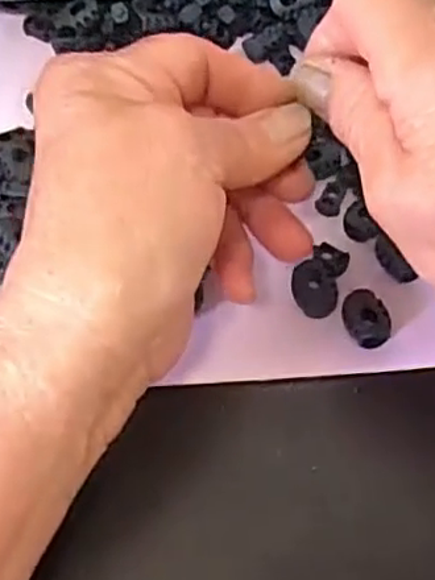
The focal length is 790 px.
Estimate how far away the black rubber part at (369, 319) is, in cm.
29.8
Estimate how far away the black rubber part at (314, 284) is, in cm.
30.7
